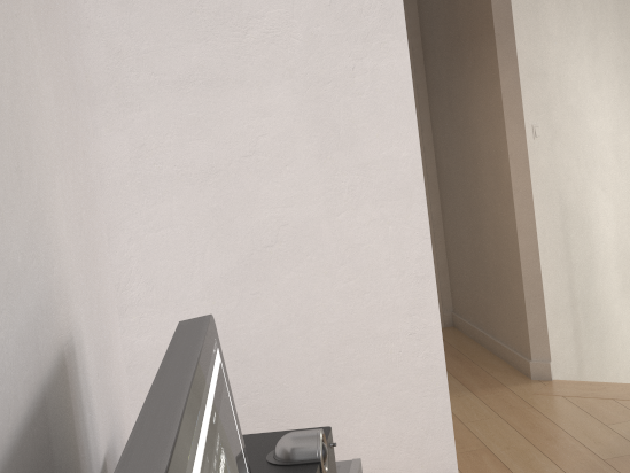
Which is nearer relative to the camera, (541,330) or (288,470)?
(288,470)

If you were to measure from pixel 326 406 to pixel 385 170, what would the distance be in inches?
18.3

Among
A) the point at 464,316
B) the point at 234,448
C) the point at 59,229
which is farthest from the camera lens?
the point at 464,316

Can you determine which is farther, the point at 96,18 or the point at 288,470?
the point at 96,18

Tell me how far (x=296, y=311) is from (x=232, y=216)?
218 mm

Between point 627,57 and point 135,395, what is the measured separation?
5.10m

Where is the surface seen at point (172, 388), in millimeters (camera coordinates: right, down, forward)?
(-106, 113, 780)

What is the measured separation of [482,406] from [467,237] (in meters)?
1.46

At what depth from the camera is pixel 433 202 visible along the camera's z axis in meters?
6.67

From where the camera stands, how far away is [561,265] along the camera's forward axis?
5340 mm

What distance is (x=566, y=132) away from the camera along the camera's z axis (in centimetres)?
546

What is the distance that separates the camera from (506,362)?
5.66m

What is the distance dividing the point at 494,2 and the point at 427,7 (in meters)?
1.28

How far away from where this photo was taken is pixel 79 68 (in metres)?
1.74

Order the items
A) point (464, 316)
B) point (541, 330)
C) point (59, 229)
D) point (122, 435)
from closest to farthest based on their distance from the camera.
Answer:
point (59, 229) < point (122, 435) < point (541, 330) < point (464, 316)

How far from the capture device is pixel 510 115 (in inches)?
201

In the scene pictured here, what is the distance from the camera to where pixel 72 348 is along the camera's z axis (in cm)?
117

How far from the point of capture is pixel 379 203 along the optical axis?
1945 mm

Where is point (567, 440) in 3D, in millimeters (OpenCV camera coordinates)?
(1066, 858, 4299)

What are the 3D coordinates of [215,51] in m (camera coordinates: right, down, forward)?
(-0.18, -0.34, 1.88)

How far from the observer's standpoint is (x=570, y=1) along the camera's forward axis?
5583 mm

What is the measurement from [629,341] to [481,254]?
1.08 metres
